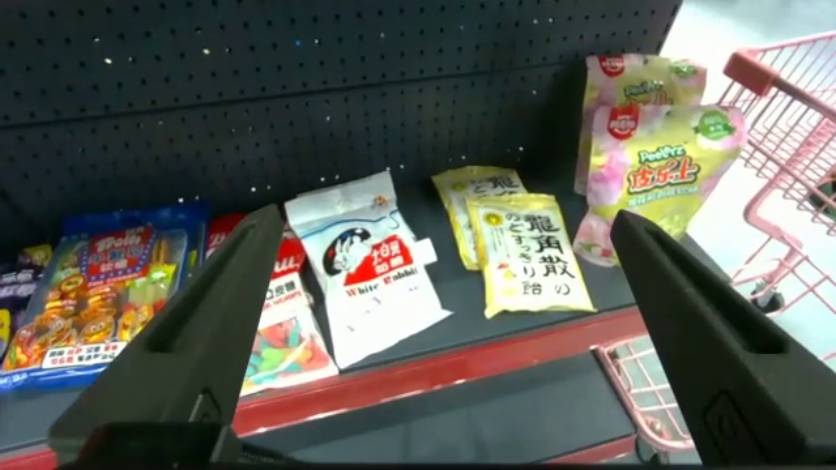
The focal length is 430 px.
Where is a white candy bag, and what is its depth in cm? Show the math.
Location: (346, 222)
Endpoints: (319, 283), (416, 240)
Size in the image = √((416 − 319)² + (283 − 240)²) = 106 px
Real size ≈ 12.4 cm
Depth = focal length × real size ÷ size in the image = 430 × 12.4 ÷ 106 = 50.3 cm
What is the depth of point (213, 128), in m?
0.515
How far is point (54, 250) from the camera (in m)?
0.555
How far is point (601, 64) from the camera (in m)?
0.561
